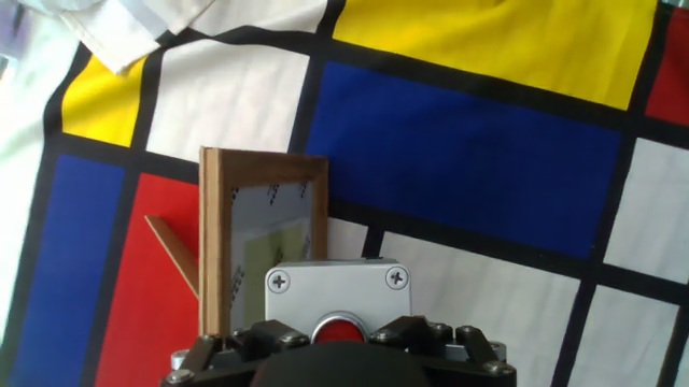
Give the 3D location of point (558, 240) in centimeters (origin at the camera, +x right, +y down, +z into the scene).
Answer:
(25.7, 6.3, 59.7)

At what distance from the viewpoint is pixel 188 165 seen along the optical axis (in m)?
0.597

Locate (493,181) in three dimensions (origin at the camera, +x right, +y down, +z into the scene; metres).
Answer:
(0.178, -0.010, 0.594)

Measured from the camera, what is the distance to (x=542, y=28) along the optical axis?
58.1 cm

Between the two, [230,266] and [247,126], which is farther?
[247,126]

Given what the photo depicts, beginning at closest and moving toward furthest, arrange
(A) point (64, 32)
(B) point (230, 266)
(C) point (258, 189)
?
(B) point (230, 266)
(C) point (258, 189)
(A) point (64, 32)

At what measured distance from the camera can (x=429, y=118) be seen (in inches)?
23.25

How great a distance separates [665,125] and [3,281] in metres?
0.835

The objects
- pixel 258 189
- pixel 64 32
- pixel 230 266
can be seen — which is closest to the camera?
pixel 230 266

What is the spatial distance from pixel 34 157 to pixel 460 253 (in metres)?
0.535

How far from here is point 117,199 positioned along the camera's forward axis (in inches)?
23.67

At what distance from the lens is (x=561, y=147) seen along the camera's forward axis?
0.590 metres

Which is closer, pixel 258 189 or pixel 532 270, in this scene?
pixel 258 189

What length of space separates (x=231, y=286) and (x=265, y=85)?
0.290 meters

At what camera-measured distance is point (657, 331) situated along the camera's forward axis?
1.971 feet

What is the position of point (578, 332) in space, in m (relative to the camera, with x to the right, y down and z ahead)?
(0.285, 0.177, 0.603)

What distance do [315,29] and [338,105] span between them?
0.094 metres

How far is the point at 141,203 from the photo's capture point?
60.1 cm

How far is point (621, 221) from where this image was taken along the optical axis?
594 millimetres

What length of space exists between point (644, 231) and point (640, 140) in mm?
111

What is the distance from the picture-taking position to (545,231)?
0.597 m

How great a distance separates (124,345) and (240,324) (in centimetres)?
29.9
